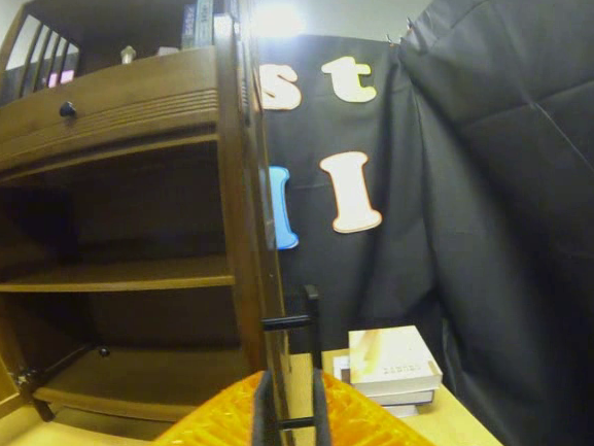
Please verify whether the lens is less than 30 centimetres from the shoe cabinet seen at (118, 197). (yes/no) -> No
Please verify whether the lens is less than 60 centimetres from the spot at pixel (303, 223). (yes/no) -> No
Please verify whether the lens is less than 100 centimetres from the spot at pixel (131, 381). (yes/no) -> Yes
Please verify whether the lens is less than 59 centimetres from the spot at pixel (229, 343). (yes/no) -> No
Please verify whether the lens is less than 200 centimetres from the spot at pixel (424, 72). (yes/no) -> Yes
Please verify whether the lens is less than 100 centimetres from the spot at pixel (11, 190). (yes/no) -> Yes
